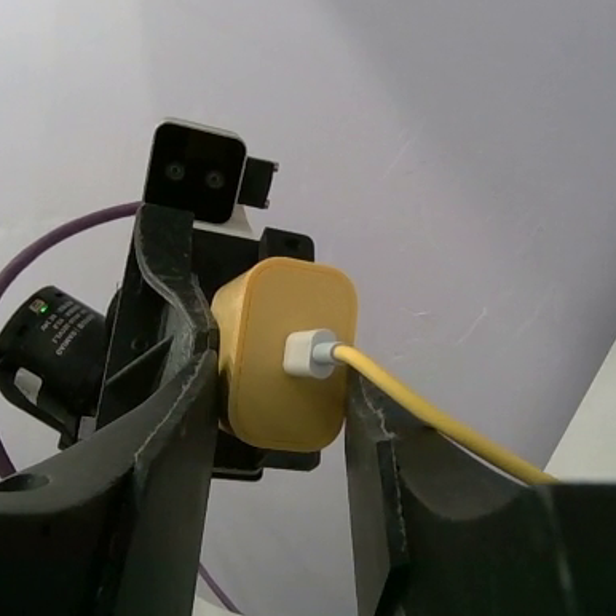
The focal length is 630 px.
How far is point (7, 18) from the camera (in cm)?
78.6
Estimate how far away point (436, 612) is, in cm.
6.1
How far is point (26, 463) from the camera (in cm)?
75.7
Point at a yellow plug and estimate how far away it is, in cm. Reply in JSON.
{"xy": [280, 412], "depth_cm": 13.4}
